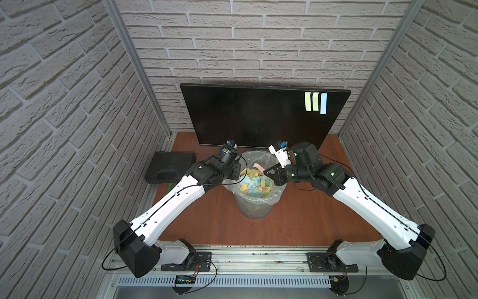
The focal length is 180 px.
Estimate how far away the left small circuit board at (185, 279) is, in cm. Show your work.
True size ≈ 8.9 cm
Endpoints: (174, 279), (196, 279)
Size in pixels = 196 − 174 = 22 px
Distance from the camera = focal length × true size / size in pixels = 180 × 8.9 / 22 = 72.8 cm
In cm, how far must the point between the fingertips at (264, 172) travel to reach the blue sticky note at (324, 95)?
35.5
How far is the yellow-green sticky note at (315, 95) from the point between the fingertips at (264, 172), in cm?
34.1
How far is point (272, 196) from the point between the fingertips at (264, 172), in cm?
9.7
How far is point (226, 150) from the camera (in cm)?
55.2
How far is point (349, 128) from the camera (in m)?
1.17
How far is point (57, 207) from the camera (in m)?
0.52
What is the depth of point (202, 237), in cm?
82.5
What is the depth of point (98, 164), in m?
0.67
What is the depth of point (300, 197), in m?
0.95
